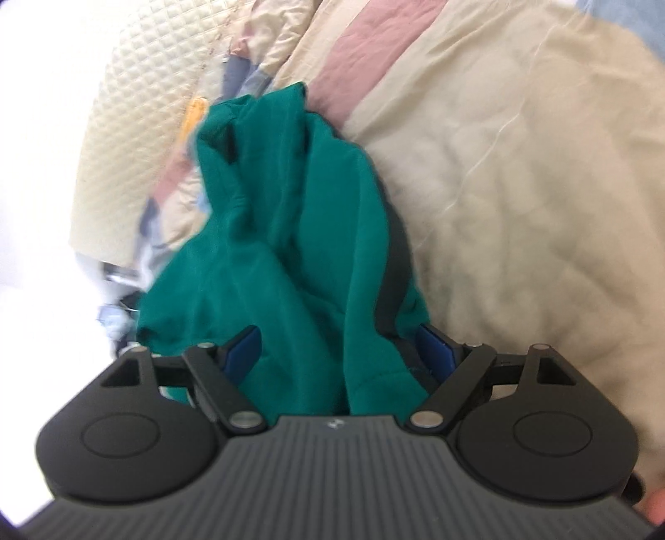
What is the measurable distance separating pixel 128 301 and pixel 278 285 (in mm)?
1512

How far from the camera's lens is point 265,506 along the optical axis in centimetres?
3.4

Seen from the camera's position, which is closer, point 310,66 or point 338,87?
point 338,87

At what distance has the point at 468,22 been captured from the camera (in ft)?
0.63

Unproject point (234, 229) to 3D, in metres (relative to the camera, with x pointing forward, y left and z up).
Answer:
(0.287, 0.101, 0.028)

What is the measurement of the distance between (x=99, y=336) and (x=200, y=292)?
1485mm

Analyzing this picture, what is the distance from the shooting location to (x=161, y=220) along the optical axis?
2.628 ft

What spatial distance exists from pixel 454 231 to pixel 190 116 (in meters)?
0.99

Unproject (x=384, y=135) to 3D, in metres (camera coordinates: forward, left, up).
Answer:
(0.250, -0.040, 0.106)

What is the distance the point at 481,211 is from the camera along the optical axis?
164mm

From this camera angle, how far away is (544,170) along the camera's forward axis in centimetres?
13.2

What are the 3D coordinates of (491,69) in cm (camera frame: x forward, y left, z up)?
(17.1, -10.9, 13.6)

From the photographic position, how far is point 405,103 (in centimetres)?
23.6

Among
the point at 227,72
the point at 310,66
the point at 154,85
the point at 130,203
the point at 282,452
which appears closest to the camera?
the point at 282,452

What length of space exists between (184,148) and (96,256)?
0.88m

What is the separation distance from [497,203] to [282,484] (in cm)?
16.7

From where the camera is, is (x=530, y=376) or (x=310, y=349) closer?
(x=530, y=376)

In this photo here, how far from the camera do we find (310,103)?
379 millimetres

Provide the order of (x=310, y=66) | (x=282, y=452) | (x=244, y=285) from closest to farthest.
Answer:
1. (x=282, y=452)
2. (x=244, y=285)
3. (x=310, y=66)

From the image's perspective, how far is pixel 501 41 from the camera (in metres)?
0.16

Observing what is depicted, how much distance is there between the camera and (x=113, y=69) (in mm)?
674

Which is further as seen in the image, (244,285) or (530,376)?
(244,285)

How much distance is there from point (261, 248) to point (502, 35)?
0.895ft
